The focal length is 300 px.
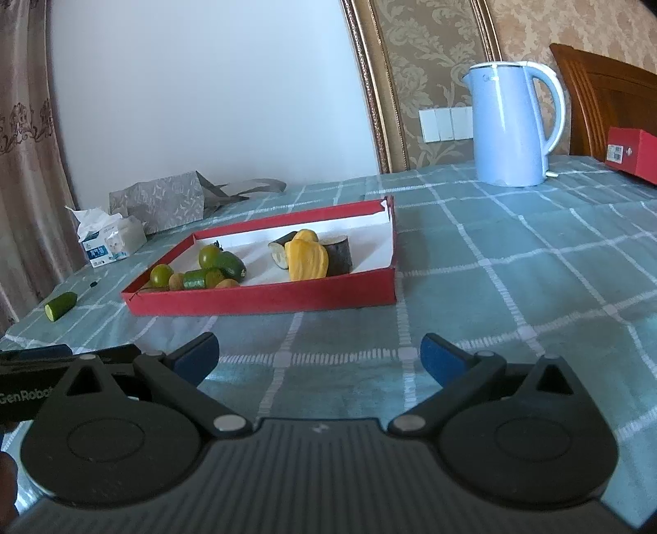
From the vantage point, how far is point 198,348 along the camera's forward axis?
107mm

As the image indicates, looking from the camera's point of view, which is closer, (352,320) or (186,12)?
(352,320)

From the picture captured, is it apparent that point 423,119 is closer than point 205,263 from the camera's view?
No

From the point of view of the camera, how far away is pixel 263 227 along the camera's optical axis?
449 mm

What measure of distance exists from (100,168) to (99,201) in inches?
5.81

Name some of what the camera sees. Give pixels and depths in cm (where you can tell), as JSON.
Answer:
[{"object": "red tray", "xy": [263, 297], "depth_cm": 26.5}, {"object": "blue kettle", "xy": [511, 123], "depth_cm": 42.6}, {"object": "red box", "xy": [632, 154]}]

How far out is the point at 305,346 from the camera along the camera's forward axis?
0.743ft

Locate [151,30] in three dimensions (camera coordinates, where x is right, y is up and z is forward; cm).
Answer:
(-58.6, 80.6, 72.1)

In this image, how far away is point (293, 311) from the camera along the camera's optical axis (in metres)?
0.271

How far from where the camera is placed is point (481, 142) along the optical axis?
490 mm

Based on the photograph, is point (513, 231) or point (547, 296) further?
point (513, 231)

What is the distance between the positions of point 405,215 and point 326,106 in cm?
54.3

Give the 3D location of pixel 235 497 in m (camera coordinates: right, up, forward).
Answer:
(-0.013, -0.037, 0.036)

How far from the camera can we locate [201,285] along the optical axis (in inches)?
12.14

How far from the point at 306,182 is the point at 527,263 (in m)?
0.746

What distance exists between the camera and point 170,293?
0.947 ft

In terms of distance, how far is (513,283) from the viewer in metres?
0.232

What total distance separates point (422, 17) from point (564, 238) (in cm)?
70.0
